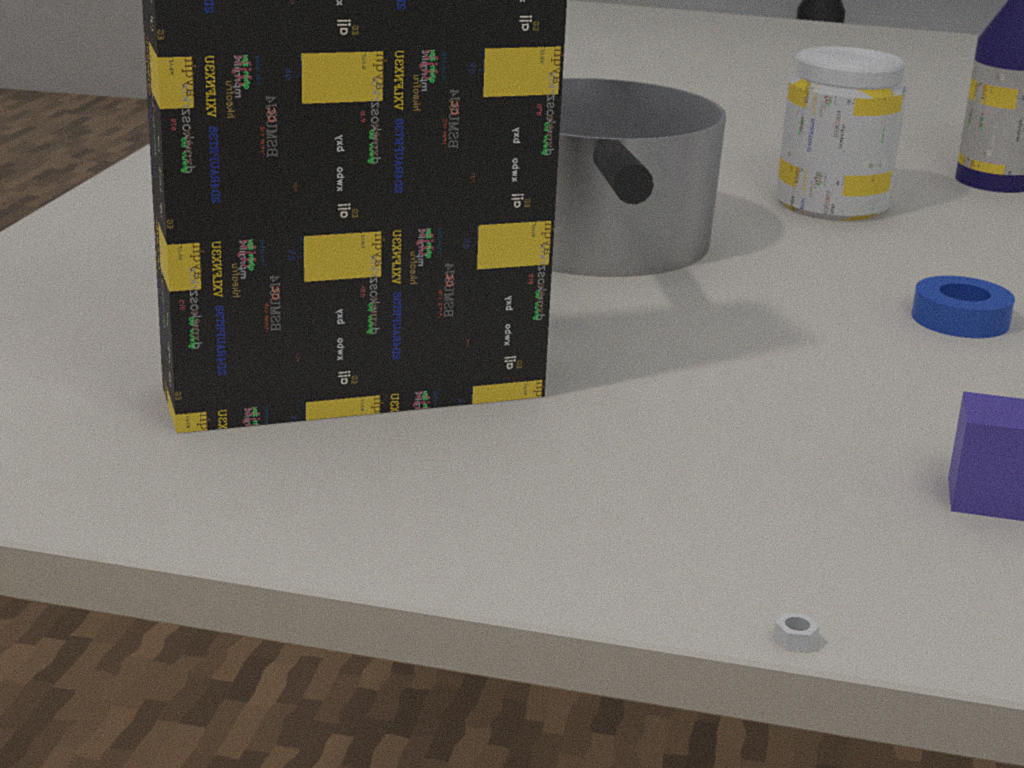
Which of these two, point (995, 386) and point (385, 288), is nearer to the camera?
point (385, 288)

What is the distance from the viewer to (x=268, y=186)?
30.26 inches

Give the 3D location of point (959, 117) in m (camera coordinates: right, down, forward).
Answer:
(0.426, -0.254, 1.494)

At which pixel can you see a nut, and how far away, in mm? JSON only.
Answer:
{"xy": [796, 632], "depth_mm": 645}

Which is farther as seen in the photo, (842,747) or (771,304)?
(842,747)

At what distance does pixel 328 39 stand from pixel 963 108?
0.947m

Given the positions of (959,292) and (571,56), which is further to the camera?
(571,56)

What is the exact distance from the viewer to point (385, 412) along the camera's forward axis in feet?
2.756

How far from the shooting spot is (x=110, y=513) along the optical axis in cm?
72.8

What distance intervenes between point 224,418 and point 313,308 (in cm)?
7.4

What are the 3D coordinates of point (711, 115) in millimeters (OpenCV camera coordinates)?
(141, -190, 1109)

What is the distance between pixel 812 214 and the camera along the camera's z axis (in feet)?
3.886

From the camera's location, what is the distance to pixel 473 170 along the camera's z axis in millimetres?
799

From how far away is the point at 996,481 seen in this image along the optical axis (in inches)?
29.71

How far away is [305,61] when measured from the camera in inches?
29.51

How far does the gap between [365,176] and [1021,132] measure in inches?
26.62

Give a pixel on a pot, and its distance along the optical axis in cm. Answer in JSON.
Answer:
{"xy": [673, 163], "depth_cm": 102.7}

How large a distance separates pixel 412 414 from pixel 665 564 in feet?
0.630

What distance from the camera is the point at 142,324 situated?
939 mm
